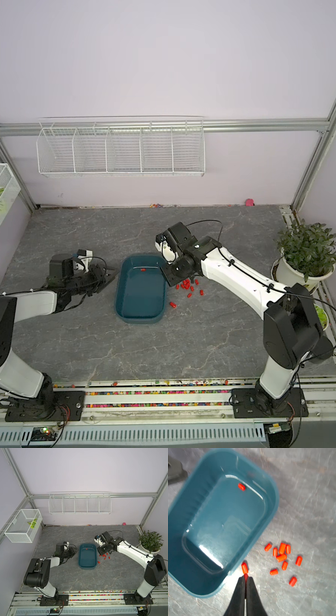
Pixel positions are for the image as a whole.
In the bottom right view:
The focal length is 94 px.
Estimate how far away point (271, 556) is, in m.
0.219
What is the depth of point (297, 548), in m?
0.212
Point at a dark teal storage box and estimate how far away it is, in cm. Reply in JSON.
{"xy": [211, 517], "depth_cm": 23.5}
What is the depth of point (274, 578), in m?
0.218
